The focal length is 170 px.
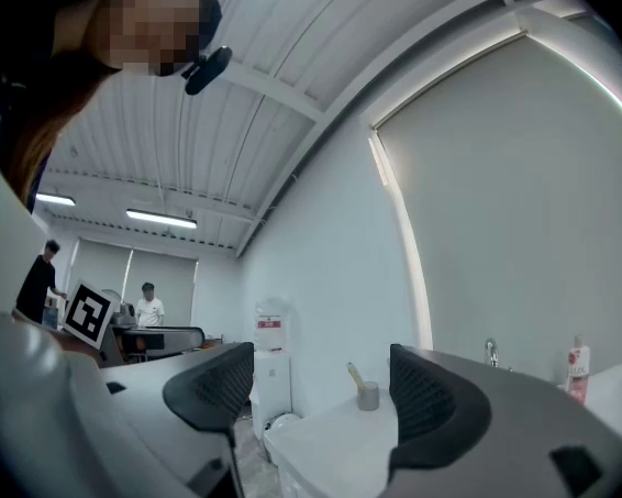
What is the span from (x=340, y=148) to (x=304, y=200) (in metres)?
0.651

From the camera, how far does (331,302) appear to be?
1102mm

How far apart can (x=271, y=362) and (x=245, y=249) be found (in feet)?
12.220

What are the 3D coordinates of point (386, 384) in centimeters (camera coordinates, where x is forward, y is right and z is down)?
(60.7, 36.4, 64.7)

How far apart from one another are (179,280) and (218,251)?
144.2 cm

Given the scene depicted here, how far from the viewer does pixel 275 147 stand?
1.930 m

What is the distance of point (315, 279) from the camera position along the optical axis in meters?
1.320

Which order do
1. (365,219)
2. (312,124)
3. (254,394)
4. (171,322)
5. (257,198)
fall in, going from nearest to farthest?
1. (365,219)
2. (254,394)
3. (312,124)
4. (257,198)
5. (171,322)

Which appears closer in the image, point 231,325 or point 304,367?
point 304,367

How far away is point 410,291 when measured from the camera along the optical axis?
66.2 centimetres

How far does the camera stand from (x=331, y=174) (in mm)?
1457

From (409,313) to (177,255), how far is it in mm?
5624

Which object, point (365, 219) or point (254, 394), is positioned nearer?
point (365, 219)

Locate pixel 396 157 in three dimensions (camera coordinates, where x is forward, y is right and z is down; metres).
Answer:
(1.069, 0.620, -0.683)

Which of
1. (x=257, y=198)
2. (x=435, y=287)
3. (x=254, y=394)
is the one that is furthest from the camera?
(x=257, y=198)

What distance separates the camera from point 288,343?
148.8 cm

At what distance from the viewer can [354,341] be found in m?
0.848

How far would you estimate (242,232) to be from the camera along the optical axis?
396.3 cm

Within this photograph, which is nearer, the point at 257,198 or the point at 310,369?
the point at 310,369

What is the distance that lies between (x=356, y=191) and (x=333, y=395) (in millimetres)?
1403

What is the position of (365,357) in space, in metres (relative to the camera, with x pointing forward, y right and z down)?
(0.755, 0.292, 0.581)

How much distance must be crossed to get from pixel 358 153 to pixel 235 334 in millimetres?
4912

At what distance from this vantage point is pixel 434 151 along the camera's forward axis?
32.21 inches
